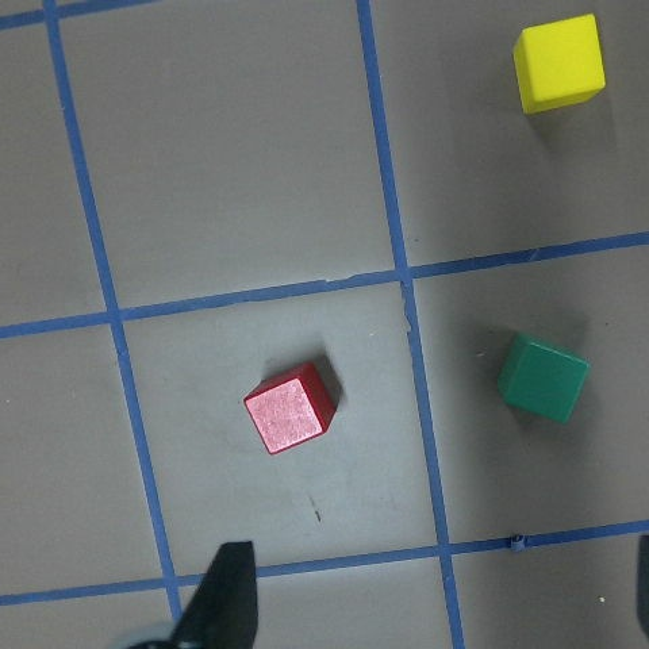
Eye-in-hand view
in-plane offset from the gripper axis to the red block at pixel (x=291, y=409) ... 91 mm left and 39 mm down
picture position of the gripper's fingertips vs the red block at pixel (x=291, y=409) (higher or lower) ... lower
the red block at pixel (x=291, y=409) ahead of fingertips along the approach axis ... 305 mm
